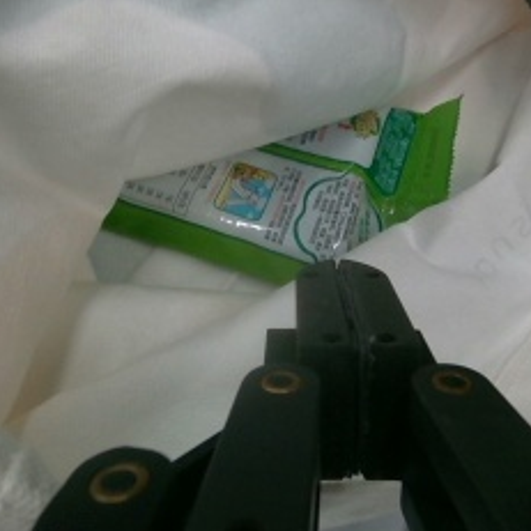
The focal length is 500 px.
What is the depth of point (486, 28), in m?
0.265
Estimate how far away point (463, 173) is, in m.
0.243
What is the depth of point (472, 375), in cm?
7.4
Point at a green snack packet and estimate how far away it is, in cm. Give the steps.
Pixel: (297, 203)
Opposite edges: (158, 248), (453, 158)
Apparent span = sqrt((453 - 158)^2 + (248 - 158)^2) = 308 px
Physical span: about 13.4 cm
Distance from the camera = focal length * physical span / apparent span = 500 * 13.4 / 308 = 21.8 cm
